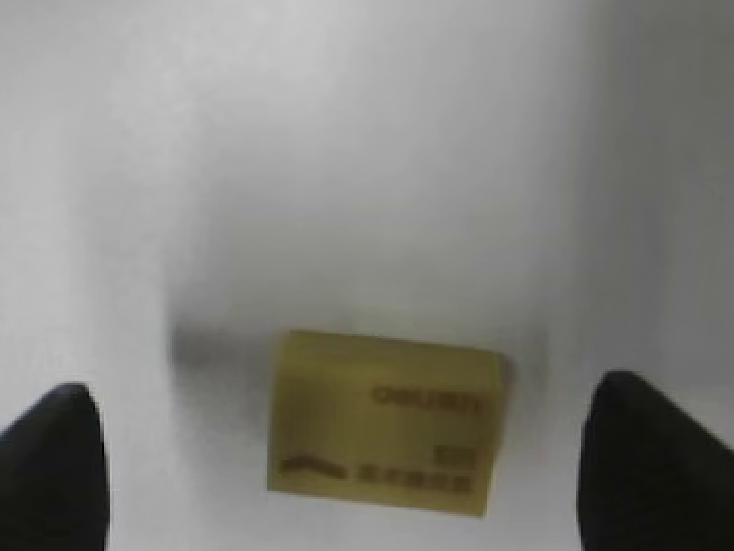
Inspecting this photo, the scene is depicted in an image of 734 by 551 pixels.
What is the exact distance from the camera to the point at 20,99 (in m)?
0.12

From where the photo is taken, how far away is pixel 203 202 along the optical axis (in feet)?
0.42

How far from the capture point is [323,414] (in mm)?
130

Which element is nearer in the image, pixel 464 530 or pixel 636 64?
pixel 636 64

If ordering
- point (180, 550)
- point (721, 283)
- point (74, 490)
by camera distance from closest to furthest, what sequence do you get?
1. point (74, 490)
2. point (721, 283)
3. point (180, 550)

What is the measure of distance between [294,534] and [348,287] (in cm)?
4.2

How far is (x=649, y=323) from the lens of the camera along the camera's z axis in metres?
0.13

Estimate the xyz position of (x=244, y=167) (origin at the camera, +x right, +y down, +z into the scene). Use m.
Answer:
(-0.016, -0.015, 0.127)

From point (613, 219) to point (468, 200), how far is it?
0.02 meters

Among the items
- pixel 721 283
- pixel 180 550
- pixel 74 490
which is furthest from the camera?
pixel 180 550

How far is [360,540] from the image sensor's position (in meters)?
0.15

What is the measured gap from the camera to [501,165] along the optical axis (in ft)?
0.41

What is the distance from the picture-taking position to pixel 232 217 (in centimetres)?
12.9

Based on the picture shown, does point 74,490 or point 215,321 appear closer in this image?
point 74,490

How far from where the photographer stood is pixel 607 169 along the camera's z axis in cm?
12.4

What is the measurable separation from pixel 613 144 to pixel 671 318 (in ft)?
0.09

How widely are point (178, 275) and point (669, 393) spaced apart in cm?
7.1

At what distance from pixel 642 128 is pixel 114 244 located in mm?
73

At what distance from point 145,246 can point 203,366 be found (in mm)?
20

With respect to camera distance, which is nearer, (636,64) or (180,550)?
(636,64)

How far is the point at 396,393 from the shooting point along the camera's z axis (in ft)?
0.42

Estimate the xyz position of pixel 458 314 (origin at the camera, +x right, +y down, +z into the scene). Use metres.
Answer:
(0.013, 0.005, 0.132)

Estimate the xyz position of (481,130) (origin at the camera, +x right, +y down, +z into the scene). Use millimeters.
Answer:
(15, -19, 123)
